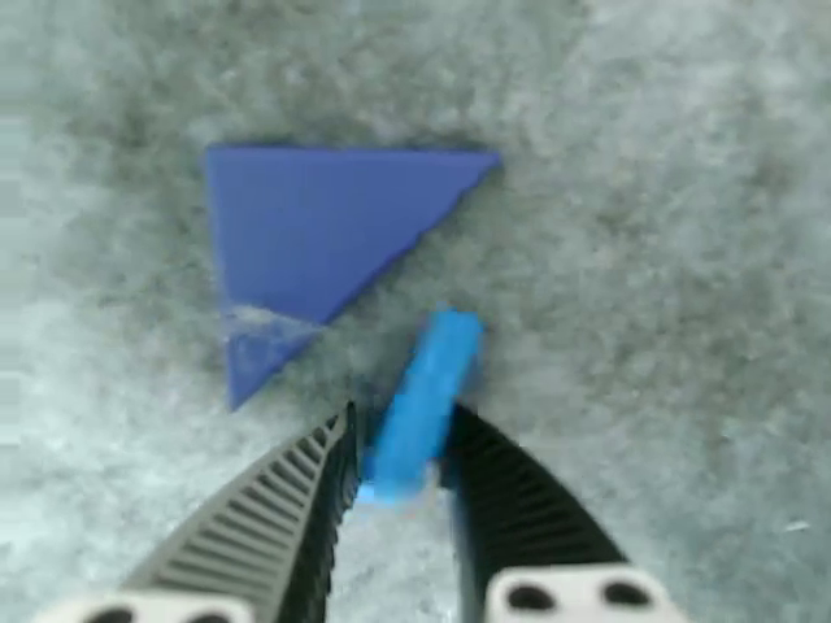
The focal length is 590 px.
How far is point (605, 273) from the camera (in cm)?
10.9
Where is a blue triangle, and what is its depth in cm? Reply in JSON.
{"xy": [309, 221], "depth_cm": 9.4}
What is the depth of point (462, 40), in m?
0.092
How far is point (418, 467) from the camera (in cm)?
10.3
